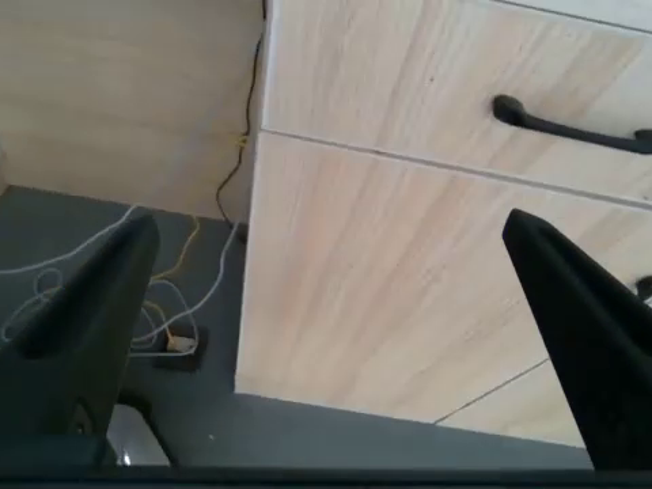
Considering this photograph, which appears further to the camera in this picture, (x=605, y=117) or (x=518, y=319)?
(x=518, y=319)

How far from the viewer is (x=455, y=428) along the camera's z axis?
111.2 cm

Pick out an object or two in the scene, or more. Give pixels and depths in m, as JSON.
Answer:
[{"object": "drawer", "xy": [386, 82], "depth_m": 0.299}]

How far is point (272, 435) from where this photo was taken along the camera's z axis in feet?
3.462

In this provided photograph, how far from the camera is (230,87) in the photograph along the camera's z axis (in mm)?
929

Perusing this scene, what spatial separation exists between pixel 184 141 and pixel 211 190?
0.177 meters

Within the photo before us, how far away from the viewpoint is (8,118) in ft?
3.419

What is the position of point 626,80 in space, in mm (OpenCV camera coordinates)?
(189, -103, 291)

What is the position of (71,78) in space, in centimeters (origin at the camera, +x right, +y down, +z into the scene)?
(-55.3, -36.2, 93.8)

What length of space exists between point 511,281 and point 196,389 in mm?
828

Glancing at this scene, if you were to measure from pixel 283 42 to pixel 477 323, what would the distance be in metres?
0.466

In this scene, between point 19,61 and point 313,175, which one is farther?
point 19,61

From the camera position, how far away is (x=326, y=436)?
1.077 metres

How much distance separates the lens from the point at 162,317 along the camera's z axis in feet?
3.732

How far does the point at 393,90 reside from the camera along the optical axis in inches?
12.00

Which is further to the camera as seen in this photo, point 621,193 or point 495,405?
point 495,405

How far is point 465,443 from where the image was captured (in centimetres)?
111.5

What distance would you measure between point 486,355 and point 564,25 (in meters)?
0.543
